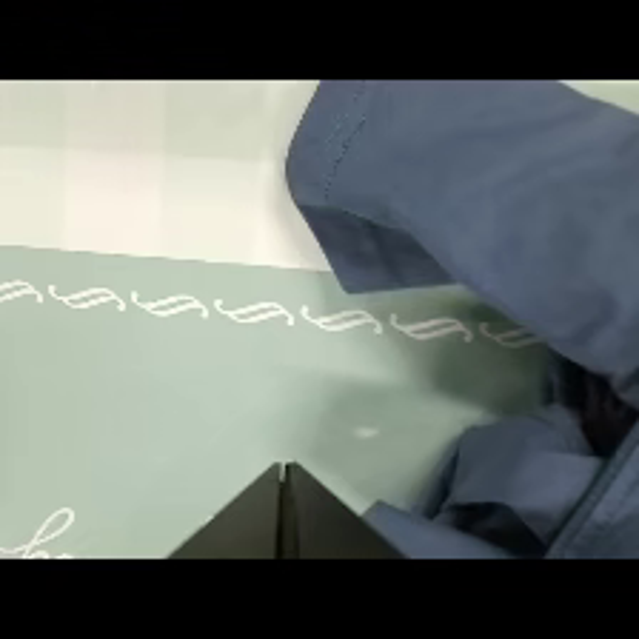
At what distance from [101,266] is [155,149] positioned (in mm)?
54

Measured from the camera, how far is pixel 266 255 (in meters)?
0.270

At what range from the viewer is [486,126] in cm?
23.5

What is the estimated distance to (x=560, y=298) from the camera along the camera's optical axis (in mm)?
214

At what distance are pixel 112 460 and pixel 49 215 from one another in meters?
0.110

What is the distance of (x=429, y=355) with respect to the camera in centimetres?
27.0

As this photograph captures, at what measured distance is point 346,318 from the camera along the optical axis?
271mm

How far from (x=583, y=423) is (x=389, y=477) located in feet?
0.263

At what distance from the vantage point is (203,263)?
0.899 feet

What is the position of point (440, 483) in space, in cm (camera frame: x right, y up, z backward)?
(6.9, -5.4, -27.6)

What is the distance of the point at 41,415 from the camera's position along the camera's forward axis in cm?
29.3

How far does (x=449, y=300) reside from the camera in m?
0.265

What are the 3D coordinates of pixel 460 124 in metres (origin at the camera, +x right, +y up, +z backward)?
(0.066, 0.084, -0.237)

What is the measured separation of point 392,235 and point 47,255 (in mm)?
146

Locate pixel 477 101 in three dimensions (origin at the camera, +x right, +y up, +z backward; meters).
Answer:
(0.073, 0.092, -0.238)

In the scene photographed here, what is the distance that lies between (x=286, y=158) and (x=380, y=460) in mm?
132

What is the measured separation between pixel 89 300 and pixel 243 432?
0.088 m

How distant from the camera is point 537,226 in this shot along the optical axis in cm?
22.0
